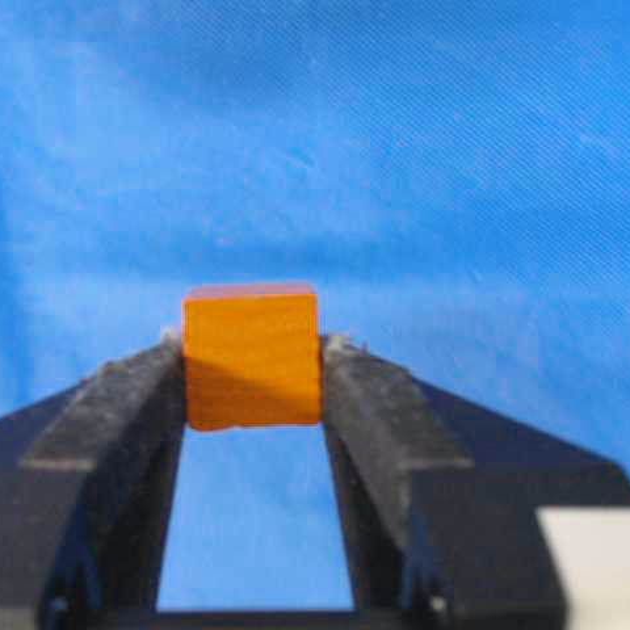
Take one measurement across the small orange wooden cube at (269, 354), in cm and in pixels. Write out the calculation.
Actual size ≈ 2.4 cm
Edges: (185, 359), (318, 352)
Size in the image = √((318 - 185)² + (359 - 352)²) = 133 px
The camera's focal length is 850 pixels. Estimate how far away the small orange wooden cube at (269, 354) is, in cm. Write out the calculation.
Distance from the camera = focal length × actual size / size in the image = 850 × 2.4 / 133 = 15.3 cm
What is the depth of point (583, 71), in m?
0.254
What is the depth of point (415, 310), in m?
0.269
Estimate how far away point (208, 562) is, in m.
0.287
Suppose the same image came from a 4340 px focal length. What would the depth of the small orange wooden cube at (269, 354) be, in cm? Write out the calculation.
Distance from the camera = focal length × actual size / size in the image = 4340 × 2.4 / 133 = 78.3 cm
